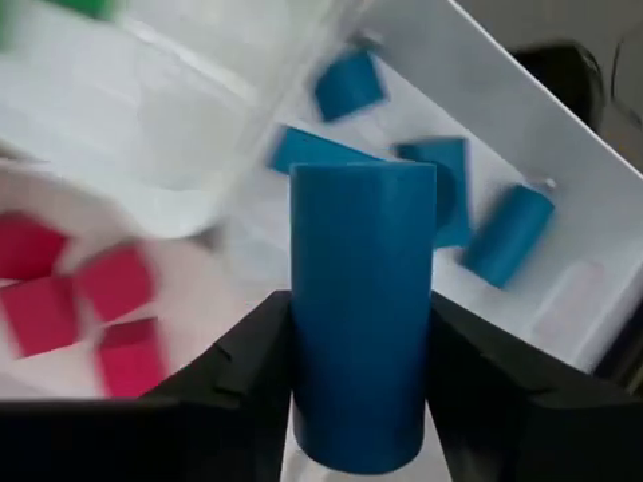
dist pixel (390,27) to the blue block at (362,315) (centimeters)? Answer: 17.5 centimeters
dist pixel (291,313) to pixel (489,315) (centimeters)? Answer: 22.4 centimeters
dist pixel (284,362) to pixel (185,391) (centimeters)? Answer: 3.2 centimeters
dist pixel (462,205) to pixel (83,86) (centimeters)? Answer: 20.8 centimeters
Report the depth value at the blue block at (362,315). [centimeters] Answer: 8.0 centimeters
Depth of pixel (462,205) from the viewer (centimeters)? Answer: 24.6 centimeters
